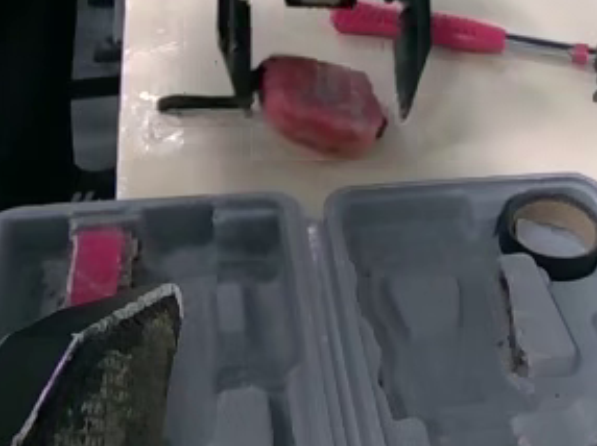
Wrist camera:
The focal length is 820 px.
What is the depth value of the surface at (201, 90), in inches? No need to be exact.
17 inches
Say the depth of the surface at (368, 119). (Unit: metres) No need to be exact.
0.38 metres
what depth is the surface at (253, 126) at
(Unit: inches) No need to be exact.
16 inches
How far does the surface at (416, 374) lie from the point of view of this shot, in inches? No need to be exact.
11 inches
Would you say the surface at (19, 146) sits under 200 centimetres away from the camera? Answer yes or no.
yes
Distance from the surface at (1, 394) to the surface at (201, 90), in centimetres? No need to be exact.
38 centimetres
